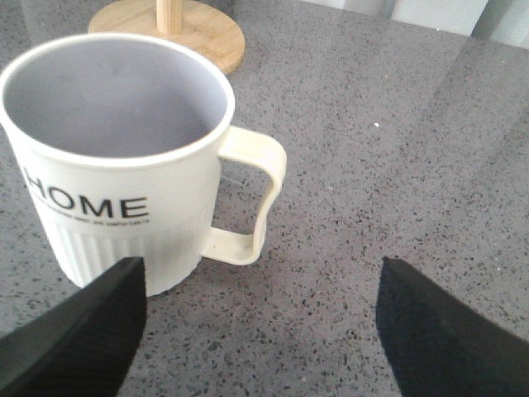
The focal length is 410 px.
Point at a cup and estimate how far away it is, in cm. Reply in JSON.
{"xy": [116, 190], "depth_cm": 13.4}
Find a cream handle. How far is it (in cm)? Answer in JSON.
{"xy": [272, 175], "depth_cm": 15.8}
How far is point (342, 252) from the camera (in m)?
0.236
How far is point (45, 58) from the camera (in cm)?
16.2
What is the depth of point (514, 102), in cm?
38.8
